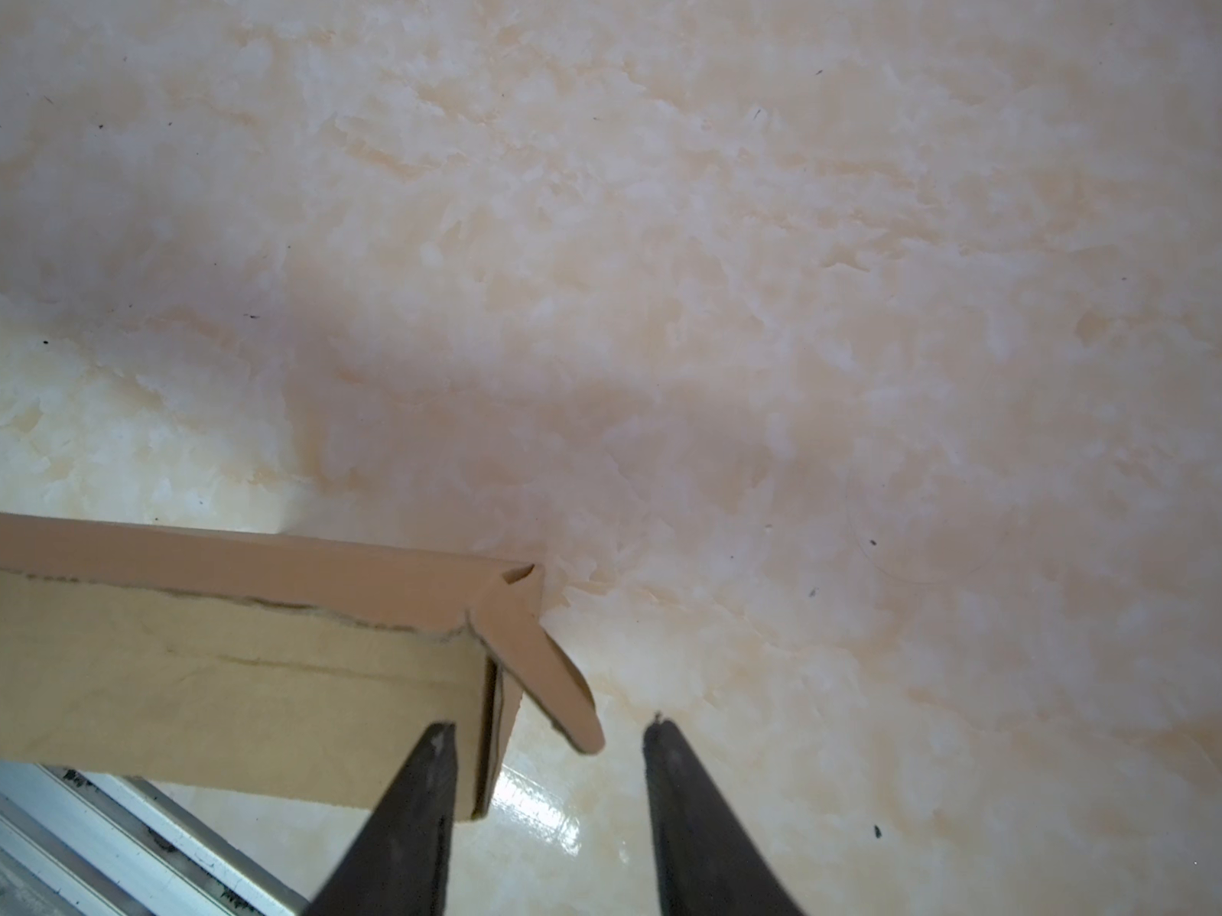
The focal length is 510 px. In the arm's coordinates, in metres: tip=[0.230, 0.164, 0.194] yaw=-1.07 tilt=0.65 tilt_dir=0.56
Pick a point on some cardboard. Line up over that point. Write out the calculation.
Cardboard: pixel (248, 662)
Going straight down, the gripper lands at: (562, 627)
Error right in the image ≈ -0.079 m
Error up in the image ≈ 0.008 m (measured in the arm's xy plane; from this camera angle, the point appears below the landing spot)
Image right, in the arm's axes = (cos(yaw), sin(yaw)) = (cos(-1.07), sin(-1.07)) = (0.480, -0.877)
Image up, in the arm's axes = (-sin(yaw), cos(yaw)) = (0.877, 0.480)
Move = error right × image right + error up × image up = -0.079 × (0.480, -0.877) + 0.008 × (0.877, 0.480) = (-0.031, 0.073) m
New position = tip + move = (0.230, 0.164) + (-0.031, 0.073) = (0.199, 0.237) m
Length of the move = √((-0.031)² + 0.073²) = 0.079 m
Lined up before moving (within 0.02 m)? 0.079 ≥ 0.02, so no
